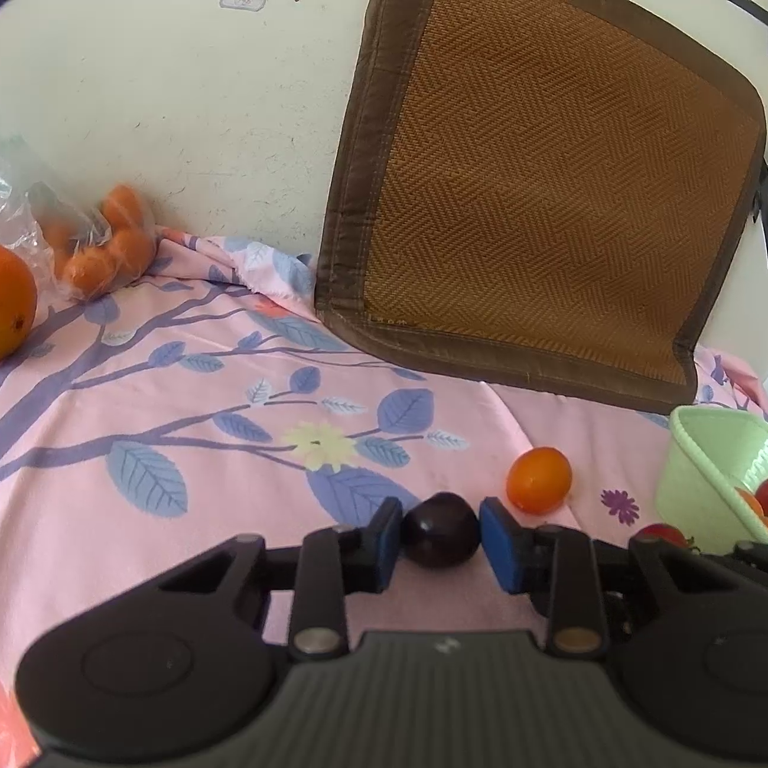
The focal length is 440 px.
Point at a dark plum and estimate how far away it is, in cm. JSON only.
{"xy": [441, 530], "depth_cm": 14.6}
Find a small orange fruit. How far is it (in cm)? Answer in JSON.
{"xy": [538, 479], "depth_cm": 18.8}
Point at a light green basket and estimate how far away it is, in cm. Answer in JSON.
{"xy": [726, 455], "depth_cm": 28.5}
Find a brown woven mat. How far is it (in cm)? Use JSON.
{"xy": [549, 195], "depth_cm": 30.6}
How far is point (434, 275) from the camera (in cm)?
33.0
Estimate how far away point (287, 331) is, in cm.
25.9
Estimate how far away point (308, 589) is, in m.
0.073
